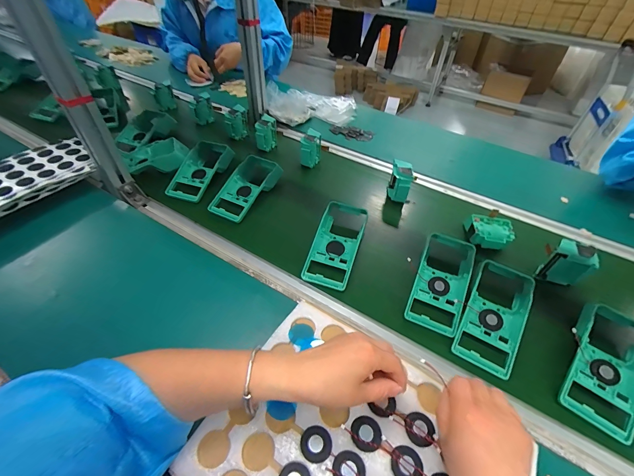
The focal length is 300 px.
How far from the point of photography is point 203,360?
0.315 m

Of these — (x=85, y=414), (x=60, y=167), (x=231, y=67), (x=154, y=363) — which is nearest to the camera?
(x=85, y=414)

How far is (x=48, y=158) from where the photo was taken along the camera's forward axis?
0.708 m

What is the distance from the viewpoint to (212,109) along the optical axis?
3.199 ft

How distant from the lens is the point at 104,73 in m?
1.201

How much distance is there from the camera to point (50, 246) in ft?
1.946

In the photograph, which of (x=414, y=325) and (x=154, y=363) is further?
(x=414, y=325)

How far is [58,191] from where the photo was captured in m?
0.673

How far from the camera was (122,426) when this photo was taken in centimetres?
28.2

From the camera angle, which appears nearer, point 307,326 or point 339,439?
point 339,439

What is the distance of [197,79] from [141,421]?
138.9 centimetres

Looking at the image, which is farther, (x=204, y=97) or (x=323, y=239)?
(x=204, y=97)

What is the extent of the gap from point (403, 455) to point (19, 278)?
0.669 meters

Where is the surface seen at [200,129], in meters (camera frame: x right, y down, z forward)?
(-0.387, -0.359, 1.002)

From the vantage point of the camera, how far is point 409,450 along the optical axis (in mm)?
329

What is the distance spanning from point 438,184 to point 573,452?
54.6cm

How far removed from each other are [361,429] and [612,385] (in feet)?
1.215

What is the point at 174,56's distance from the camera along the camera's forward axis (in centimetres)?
139.7

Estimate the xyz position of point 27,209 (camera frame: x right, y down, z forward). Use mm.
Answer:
(-613, -61, 639)

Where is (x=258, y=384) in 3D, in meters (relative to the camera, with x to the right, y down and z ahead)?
(-0.054, 0.135, 0.279)

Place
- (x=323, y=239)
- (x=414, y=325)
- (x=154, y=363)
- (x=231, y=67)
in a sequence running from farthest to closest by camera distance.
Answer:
(x=231, y=67) > (x=323, y=239) > (x=414, y=325) > (x=154, y=363)

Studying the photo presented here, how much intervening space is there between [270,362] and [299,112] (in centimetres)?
81.4

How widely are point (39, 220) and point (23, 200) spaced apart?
48 mm
